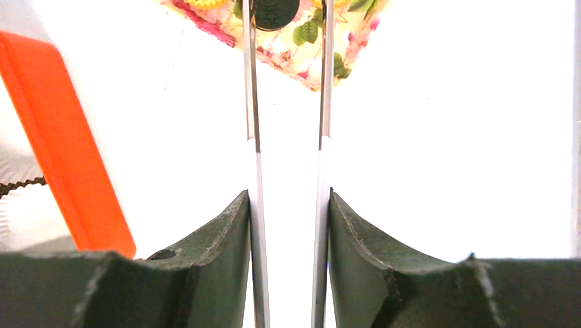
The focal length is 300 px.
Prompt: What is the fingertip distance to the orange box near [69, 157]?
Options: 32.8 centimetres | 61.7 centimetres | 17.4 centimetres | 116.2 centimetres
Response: 17.4 centimetres

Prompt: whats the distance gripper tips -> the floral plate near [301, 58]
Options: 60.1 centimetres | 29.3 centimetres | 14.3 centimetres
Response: 14.3 centimetres

